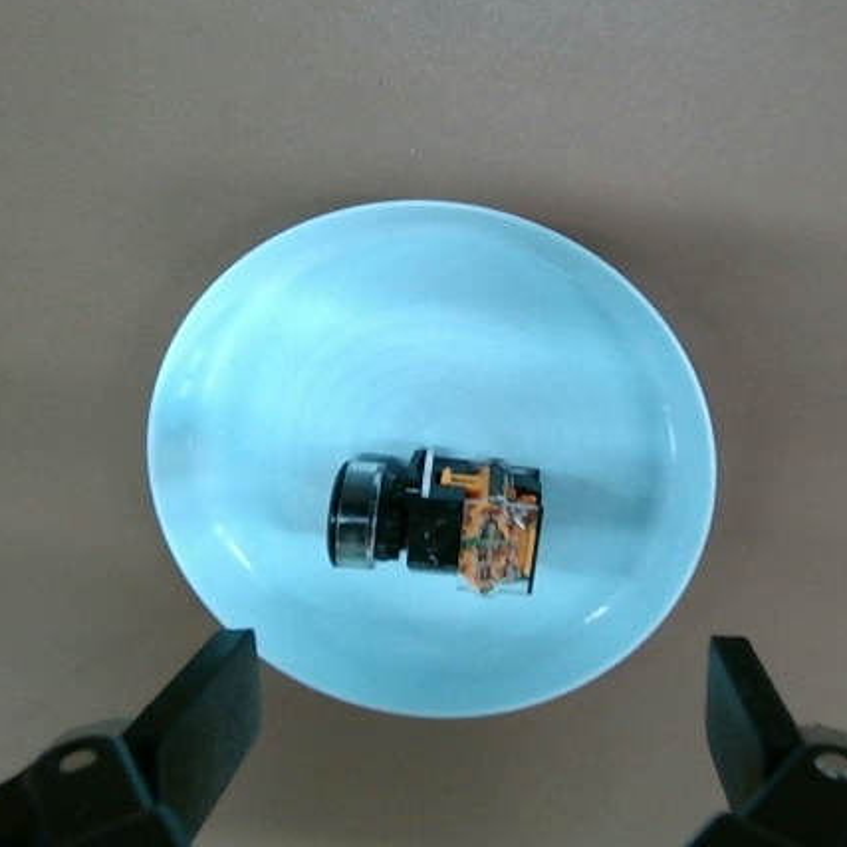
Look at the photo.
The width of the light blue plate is 18 centimeters.
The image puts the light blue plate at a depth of 25 centimeters.
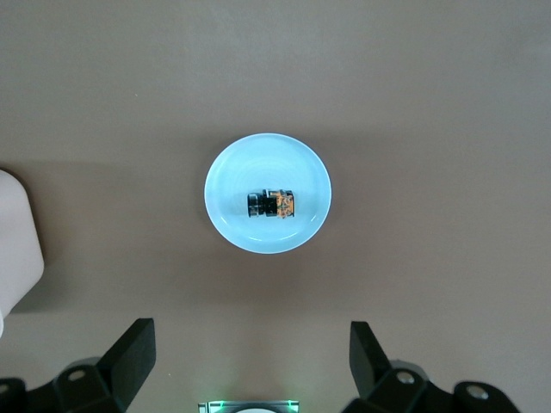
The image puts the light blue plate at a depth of 49 centimeters.
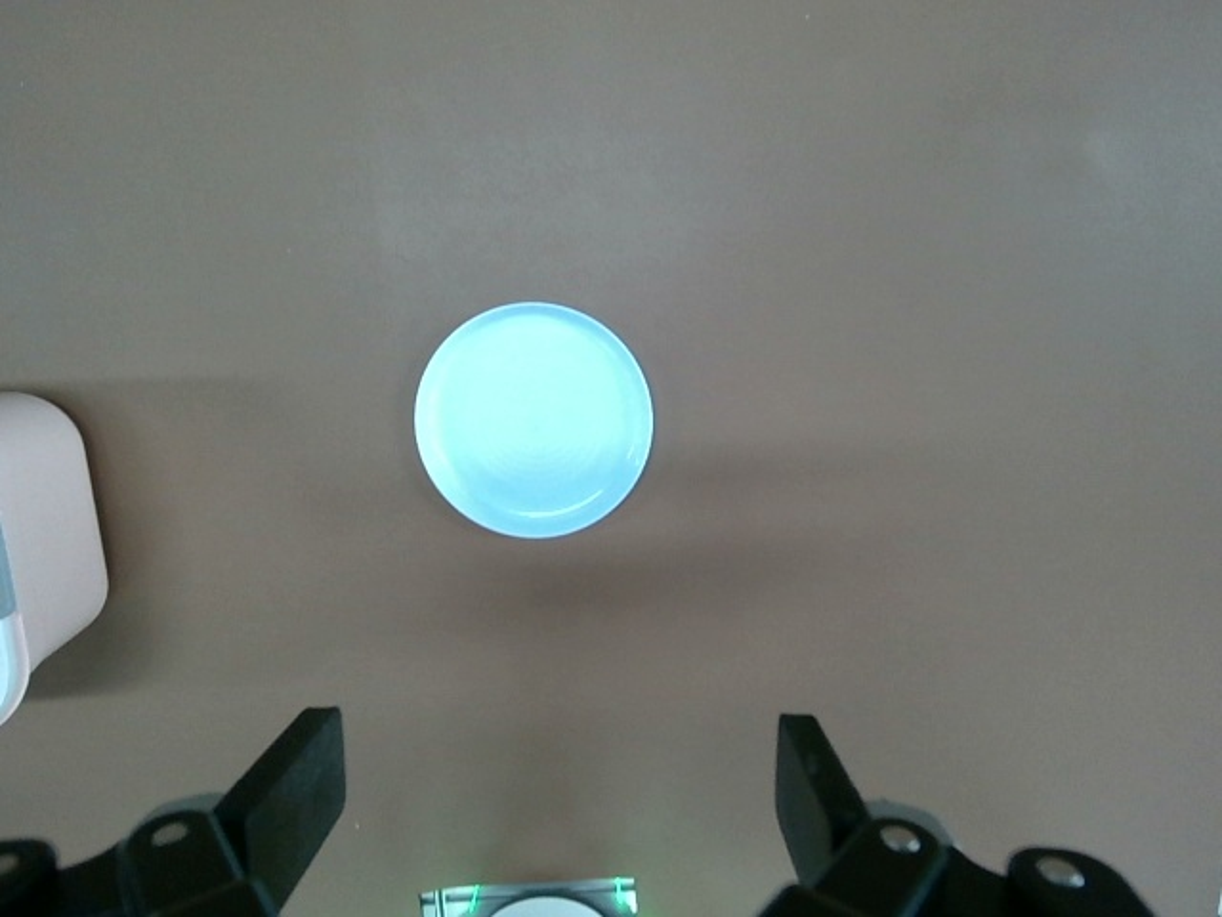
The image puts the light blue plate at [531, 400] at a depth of 59 centimeters.
